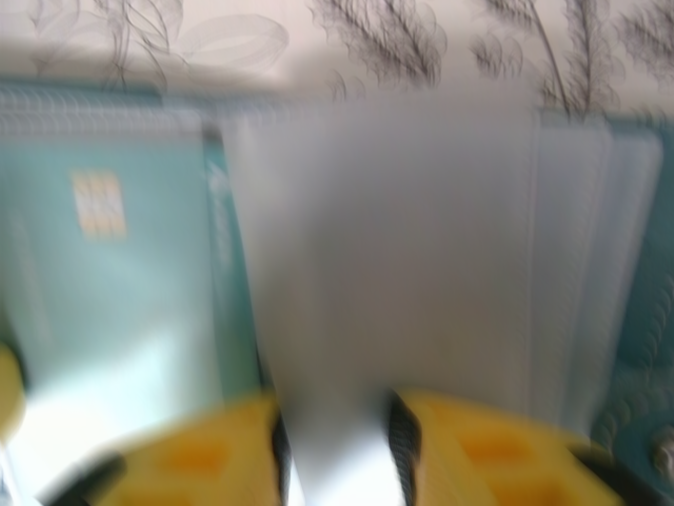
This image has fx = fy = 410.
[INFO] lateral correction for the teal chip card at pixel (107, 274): Left.
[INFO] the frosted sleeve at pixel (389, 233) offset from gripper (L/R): Right: 0.7 centimeters.
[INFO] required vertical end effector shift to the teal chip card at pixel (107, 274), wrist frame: Up: 3.4 centimeters.
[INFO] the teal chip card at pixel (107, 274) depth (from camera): 7.9 centimeters.
